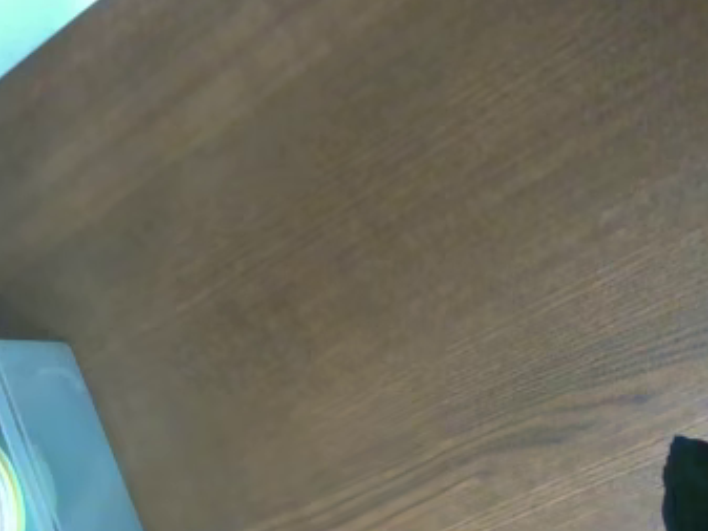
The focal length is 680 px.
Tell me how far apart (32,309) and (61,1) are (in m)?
0.232

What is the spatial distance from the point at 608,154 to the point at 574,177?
0.022m

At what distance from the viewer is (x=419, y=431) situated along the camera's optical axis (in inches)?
16.22

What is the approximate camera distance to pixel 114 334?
0.474 meters

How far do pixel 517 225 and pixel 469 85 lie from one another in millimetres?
91

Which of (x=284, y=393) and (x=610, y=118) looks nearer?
(x=610, y=118)

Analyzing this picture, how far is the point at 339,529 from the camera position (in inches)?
16.58

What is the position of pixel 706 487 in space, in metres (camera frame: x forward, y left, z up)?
(0.084, -0.041, -0.026)

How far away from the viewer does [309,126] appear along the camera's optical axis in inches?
17.41

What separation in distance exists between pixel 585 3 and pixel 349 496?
1.065 ft

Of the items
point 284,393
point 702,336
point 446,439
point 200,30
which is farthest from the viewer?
point 200,30

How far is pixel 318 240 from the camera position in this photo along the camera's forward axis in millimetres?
436

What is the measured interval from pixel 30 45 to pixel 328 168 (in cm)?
26.9

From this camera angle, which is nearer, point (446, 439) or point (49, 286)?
point (446, 439)

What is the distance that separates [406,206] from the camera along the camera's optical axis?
422 mm

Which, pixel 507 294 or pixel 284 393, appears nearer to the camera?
pixel 507 294

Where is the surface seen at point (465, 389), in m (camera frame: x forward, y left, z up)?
(0.406, -0.064, -0.072)

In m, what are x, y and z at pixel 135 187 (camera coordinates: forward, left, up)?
(0.477, 0.157, 0.056)

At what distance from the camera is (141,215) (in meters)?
0.473

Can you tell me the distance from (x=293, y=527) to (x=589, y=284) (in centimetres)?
23.1

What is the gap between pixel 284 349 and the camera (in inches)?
17.25

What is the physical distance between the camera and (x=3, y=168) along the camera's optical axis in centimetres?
51.1

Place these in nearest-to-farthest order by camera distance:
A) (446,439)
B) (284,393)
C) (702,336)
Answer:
1. (702,336)
2. (446,439)
3. (284,393)
